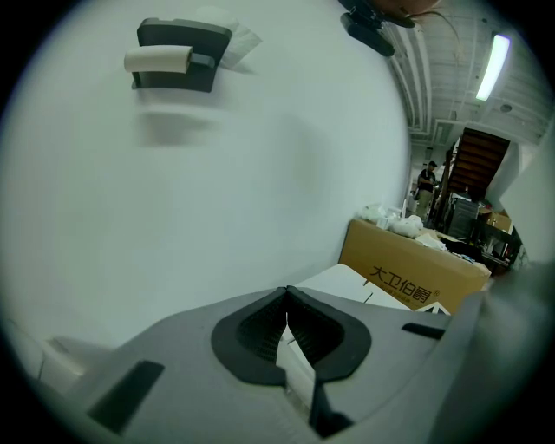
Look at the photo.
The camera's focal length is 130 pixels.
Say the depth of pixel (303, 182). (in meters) 0.417 m.
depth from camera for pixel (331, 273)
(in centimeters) 47.9 cm.
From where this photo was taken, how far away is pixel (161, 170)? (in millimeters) 189 mm.
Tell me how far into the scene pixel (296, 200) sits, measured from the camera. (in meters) 0.421 m.
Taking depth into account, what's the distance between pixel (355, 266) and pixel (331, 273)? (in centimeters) 34.5 cm.
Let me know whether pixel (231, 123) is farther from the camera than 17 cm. Yes.
